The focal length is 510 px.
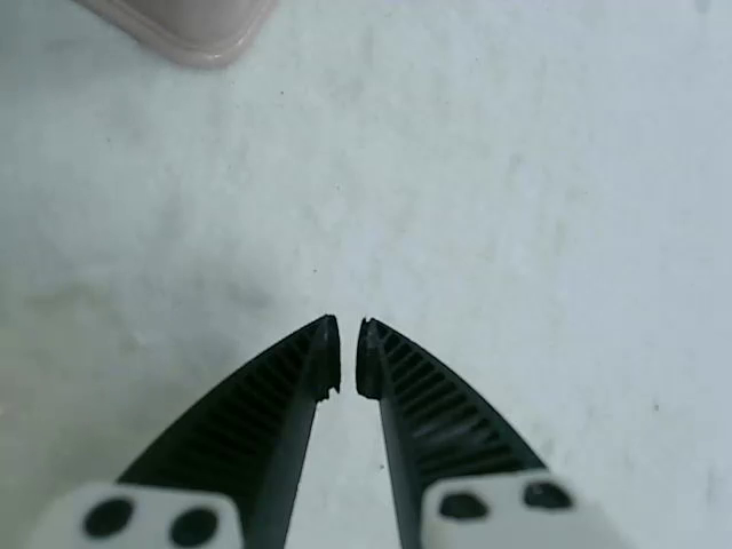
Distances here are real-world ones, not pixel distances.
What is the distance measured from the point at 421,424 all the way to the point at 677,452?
223 millimetres

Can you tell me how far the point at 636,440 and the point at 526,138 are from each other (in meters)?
0.155

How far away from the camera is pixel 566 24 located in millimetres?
265

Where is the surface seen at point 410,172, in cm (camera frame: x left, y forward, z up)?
(-1.4, 22.2, 4.4)

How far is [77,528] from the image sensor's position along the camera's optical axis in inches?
2.68

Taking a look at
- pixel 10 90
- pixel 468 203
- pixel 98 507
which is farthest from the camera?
pixel 468 203

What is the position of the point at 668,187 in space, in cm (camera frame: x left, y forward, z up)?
(-15.7, 28.0, 4.7)

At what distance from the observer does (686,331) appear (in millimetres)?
271

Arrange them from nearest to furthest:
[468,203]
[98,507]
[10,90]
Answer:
[98,507], [10,90], [468,203]

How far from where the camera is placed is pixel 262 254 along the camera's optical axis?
195 millimetres

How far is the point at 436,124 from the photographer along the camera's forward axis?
23.0cm

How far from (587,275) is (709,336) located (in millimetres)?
86

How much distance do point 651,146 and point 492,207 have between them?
11.0 cm

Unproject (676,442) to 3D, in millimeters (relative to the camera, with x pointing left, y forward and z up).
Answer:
(-150, 259, -84)

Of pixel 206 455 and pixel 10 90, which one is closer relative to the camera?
pixel 206 455

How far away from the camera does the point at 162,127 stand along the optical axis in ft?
0.617

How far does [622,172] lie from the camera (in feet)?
0.882

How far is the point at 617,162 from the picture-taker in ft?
0.880

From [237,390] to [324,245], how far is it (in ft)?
0.343

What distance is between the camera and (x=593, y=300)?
251mm

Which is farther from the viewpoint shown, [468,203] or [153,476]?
[468,203]

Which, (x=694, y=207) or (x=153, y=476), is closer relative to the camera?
(x=153, y=476)

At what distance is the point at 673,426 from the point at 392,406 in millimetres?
218
